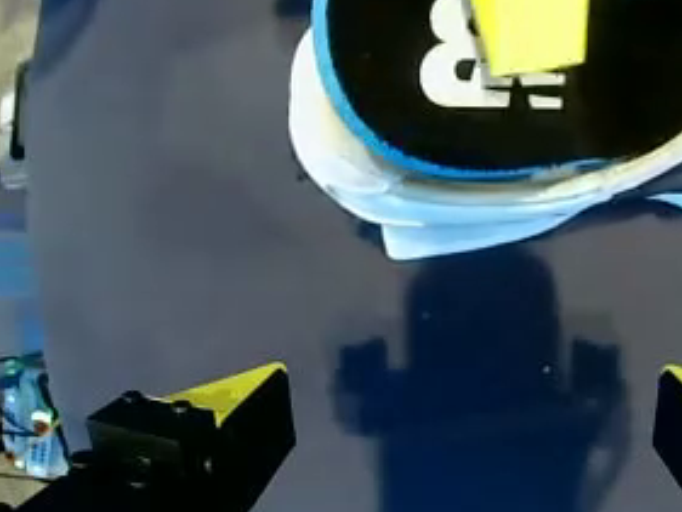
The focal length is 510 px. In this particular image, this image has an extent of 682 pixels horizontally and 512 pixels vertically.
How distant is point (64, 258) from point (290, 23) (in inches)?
7.81

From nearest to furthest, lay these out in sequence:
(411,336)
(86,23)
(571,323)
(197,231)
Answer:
(571,323)
(411,336)
(197,231)
(86,23)

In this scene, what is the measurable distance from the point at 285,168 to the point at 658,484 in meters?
0.24

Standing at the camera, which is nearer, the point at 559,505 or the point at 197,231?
the point at 559,505

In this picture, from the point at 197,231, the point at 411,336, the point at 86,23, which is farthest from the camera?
the point at 86,23

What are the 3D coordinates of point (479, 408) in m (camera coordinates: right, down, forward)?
(0.061, 0.072, 0.224)

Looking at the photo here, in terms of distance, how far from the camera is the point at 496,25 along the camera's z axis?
0.08m

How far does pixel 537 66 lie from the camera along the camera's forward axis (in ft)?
0.29

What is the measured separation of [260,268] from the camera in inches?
9.93

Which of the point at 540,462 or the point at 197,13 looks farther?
the point at 197,13

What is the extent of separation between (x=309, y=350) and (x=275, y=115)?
116mm

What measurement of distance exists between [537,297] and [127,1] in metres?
0.30

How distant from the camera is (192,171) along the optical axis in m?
0.26

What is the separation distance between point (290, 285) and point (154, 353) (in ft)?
0.31

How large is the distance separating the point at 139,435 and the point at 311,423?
181mm

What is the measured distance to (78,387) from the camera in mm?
291

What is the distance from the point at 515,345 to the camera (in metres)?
0.22

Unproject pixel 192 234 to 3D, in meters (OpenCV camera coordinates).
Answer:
(-0.079, -0.010, 0.263)

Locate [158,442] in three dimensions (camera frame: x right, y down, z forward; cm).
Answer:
(-3.0, 3.0, 7.4)

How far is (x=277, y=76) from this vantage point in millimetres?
249

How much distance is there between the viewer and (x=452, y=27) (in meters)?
0.09

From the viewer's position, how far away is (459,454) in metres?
0.23

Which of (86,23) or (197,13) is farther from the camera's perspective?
(86,23)
